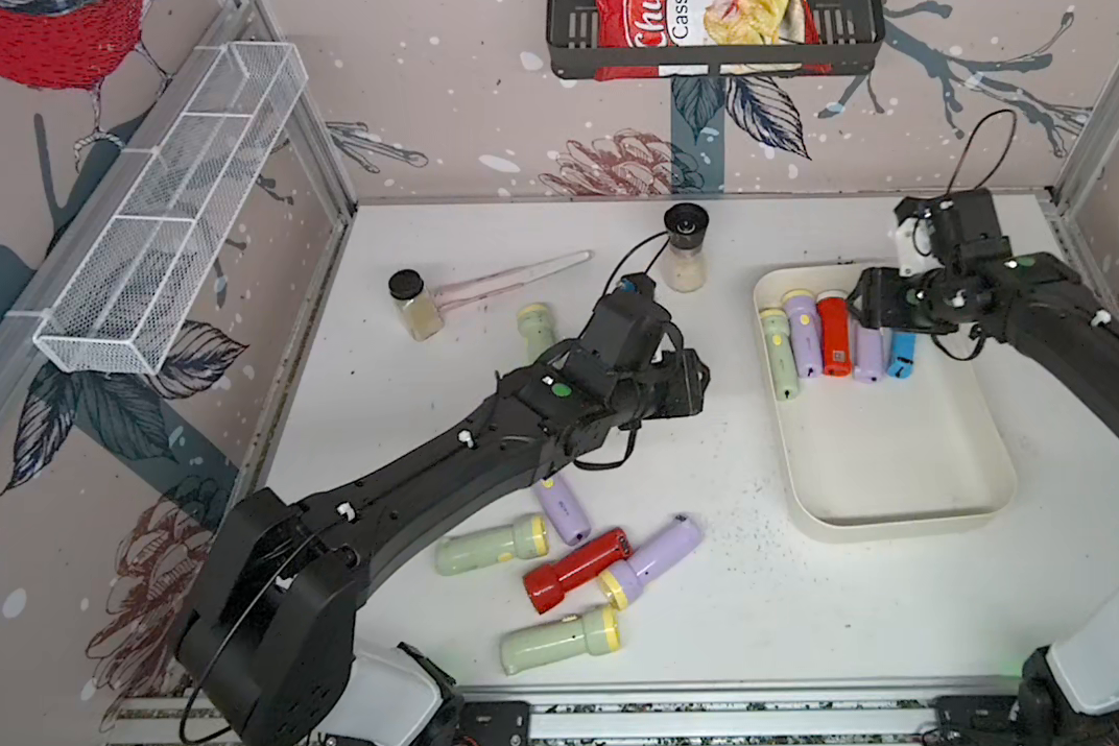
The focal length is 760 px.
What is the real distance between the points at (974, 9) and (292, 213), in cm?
102.6
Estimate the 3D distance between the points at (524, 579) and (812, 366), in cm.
43.9
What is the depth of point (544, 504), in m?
0.889
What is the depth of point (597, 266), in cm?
115.9
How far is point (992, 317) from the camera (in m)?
0.645
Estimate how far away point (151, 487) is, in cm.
83.3
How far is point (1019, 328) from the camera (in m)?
0.631
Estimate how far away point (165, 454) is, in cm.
85.2
